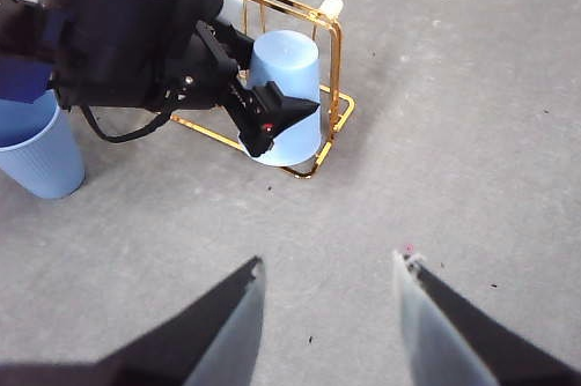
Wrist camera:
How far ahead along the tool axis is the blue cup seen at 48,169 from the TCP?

Approximately 33.4 centimeters.

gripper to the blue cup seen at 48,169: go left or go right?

Left.

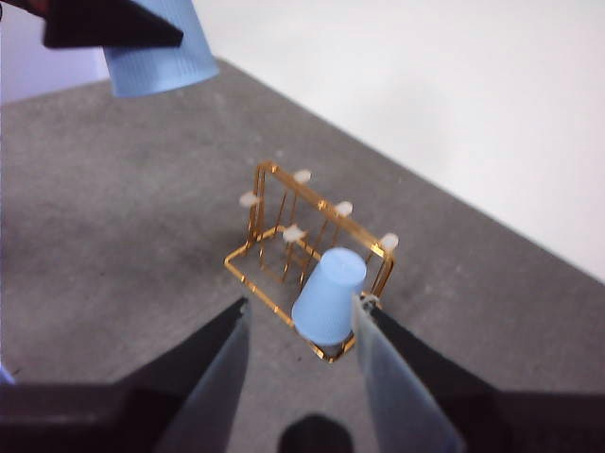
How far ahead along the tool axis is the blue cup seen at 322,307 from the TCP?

Approximately 31.5 centimeters.

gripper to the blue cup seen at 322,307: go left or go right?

Right.

